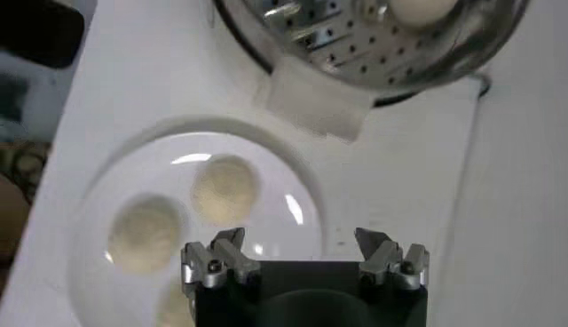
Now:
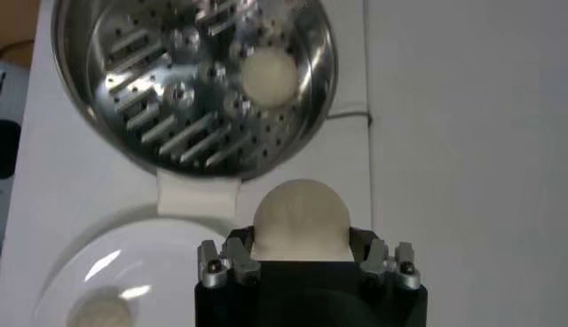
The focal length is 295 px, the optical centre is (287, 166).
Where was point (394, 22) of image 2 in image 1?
out of view
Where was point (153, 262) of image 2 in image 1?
[228, 178]
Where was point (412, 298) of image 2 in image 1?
on the gripper
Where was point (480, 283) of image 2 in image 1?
out of view
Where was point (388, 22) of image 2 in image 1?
out of view
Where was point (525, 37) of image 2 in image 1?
out of view
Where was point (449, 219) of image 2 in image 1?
out of view
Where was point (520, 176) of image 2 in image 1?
out of view
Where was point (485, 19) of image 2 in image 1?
out of view
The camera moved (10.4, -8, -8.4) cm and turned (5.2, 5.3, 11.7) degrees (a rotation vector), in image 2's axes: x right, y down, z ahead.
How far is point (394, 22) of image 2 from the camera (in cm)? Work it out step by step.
Same point in image 1: out of view, so can't triangulate
Depth ≈ 67.0 cm
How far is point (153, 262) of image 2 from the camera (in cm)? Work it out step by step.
Same point in image 1: (228, 178)
Lens distortion: small
With the camera's turn undone = (228, 178) rotated by (-5.2, -5.3, -11.7) degrees = (205, 220)
Shift in x = 205 - 153 = 52 px
Pixels from centre = 205 - 287 = -82 px
Depth = (focal length * move right - pixels from centre * move ahead) / shift = (295 * 10.4 - (-82) * (-8.4)) / 52 = (3068 - 688.8) / 52 = 2379.2 / 52 = 45.8 cm
